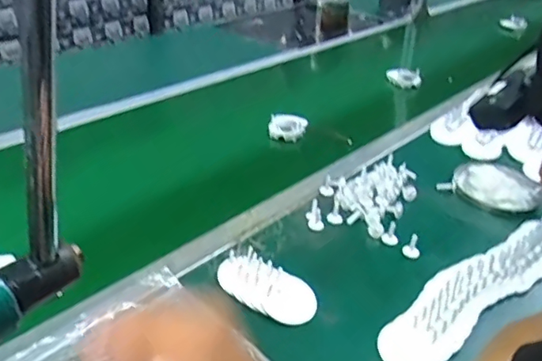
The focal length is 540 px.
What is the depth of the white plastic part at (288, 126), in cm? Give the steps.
Endpoints: (267, 125), (308, 125)
True size ≈ 7.4 cm
Size in pixels = 308 - 267 = 41 px
Distance = focal length · true size / size in pixels = 540 · 7.4 / 41 = 97.5 cm
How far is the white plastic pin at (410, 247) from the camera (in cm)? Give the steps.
Endpoints: (412, 233), (412, 259)
True size ≈ 3.3 cm
Size in pixels = 259 - 233 = 26 px
Distance = focal length · true size / size in pixels = 540 · 3.3 / 26 = 68.5 cm
